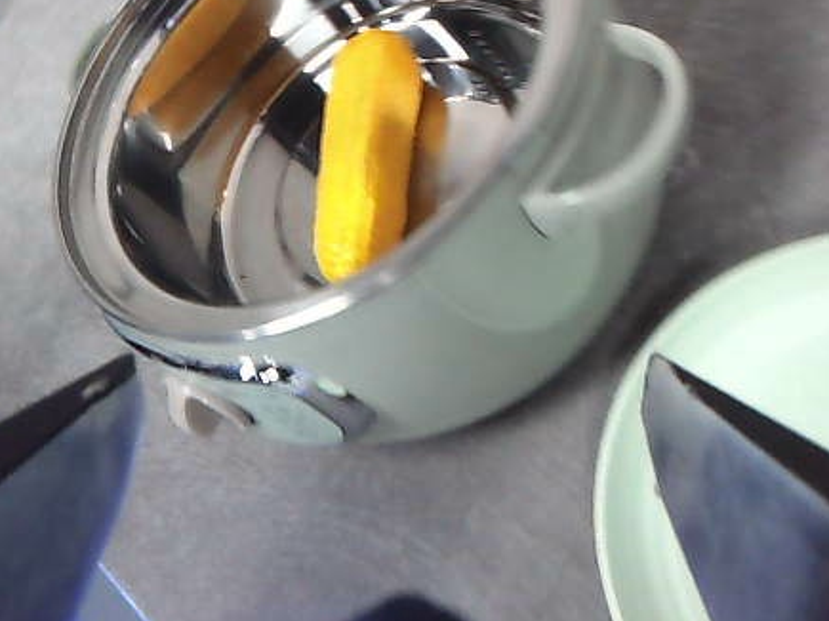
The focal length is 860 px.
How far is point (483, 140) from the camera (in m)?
0.420
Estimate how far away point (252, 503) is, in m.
0.415
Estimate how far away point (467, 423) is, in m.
0.383
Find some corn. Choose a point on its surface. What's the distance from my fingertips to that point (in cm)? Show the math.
Where the fingertips would meet: at (393, 376), depth ≈ 13.4 cm
Corn: at (364, 155), depth ≈ 36.9 cm
Ahead = object depth − fingertip depth = 36.9 − 13.4 = 23.5 cm
Right of the fingertips ≈ -1.3 cm
Down from the fingertips ≈ -5.0 cm
Total distance = √(ahead² + right² + down²) = √(23.5² + (-1.3)² + (-5.0)²) = 24.1 cm
